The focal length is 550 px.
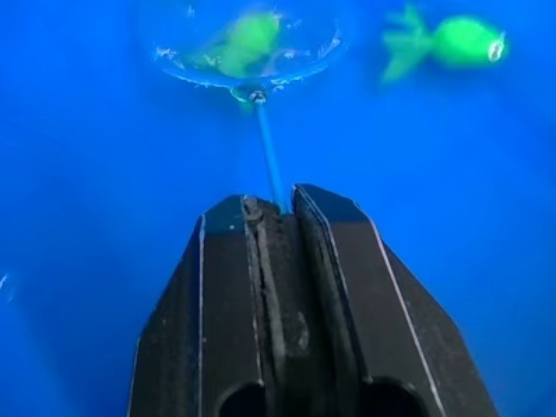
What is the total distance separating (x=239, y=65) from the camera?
6.81 inches

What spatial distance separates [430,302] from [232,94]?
12.2 centimetres

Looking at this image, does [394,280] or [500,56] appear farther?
[500,56]

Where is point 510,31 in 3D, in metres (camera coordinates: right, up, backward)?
(0.077, 0.059, -0.183)

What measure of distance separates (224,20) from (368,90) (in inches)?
2.16

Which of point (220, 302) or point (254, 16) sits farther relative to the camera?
point (254, 16)

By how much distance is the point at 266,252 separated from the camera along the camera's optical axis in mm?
74

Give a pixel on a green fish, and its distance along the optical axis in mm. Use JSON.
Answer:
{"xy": [242, 39], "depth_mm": 179}

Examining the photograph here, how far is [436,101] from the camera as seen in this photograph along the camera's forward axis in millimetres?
182

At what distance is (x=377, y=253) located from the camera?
2.79 inches

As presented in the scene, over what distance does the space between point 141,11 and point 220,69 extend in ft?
0.142

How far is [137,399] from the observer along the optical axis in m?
0.057

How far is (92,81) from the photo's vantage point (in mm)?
177

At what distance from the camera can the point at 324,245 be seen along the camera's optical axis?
7.2cm

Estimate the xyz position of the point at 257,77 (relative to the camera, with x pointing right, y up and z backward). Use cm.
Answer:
(-0.7, 4.2, -17.2)

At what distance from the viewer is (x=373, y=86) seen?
0.183 meters

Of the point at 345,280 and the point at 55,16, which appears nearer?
the point at 345,280

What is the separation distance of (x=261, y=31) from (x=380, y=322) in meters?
0.139
